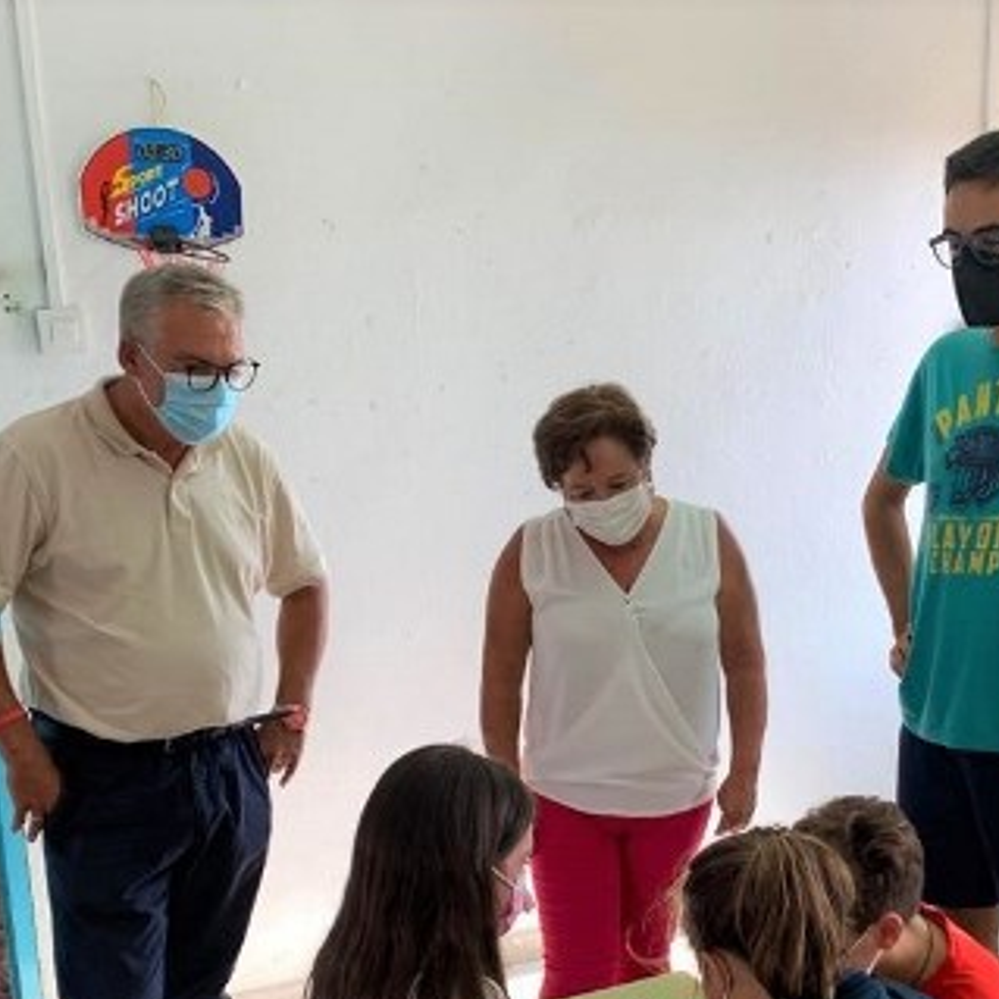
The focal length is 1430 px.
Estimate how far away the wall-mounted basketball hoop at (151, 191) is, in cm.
297.5
